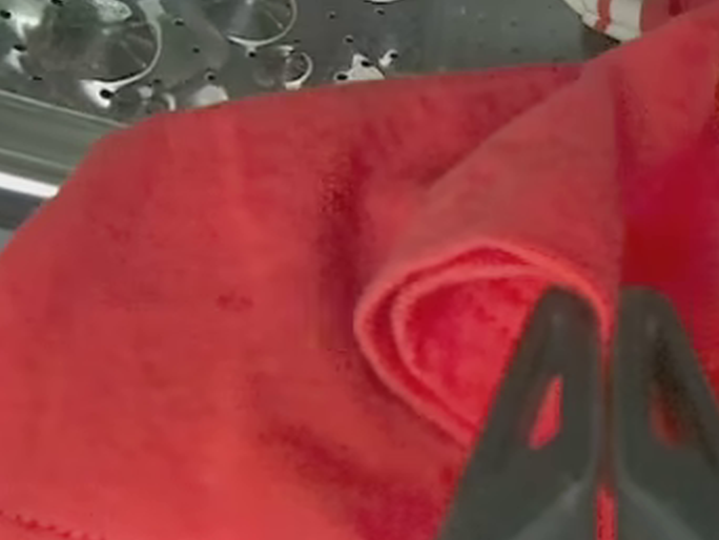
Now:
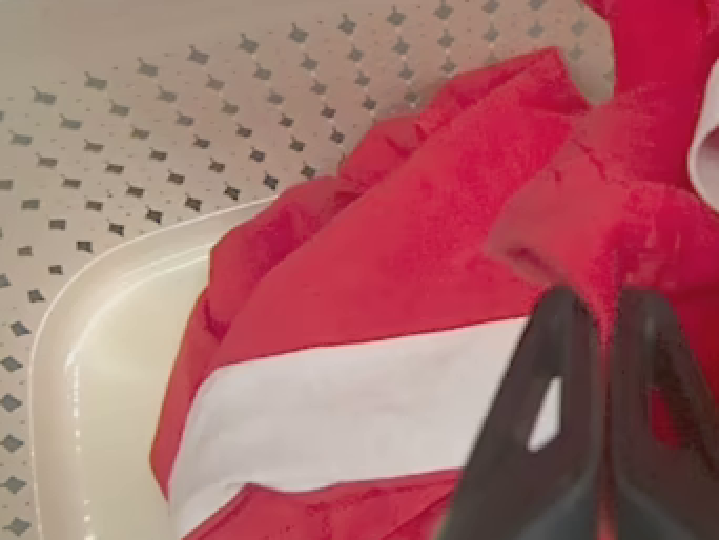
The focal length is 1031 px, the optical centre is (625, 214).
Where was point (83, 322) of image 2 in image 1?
out of view
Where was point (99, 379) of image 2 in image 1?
out of view
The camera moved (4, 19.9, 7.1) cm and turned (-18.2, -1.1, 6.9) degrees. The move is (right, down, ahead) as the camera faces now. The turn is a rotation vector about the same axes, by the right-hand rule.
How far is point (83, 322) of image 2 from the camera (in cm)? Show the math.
Match in image 1: out of view, so can't triangulate
Depth by eye: about 30.6 cm
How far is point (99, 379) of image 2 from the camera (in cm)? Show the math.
Match in image 1: out of view, so can't triangulate
Depth by eye: about 30.4 cm
